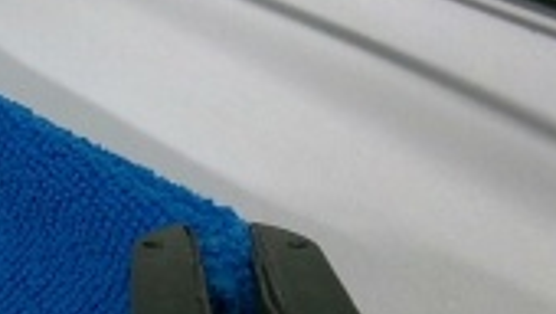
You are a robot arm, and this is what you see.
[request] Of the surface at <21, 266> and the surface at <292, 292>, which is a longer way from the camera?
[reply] the surface at <21, 266>
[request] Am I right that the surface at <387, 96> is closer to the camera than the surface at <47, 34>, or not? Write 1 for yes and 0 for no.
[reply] 1
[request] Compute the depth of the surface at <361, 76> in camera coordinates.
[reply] 0.153 meters
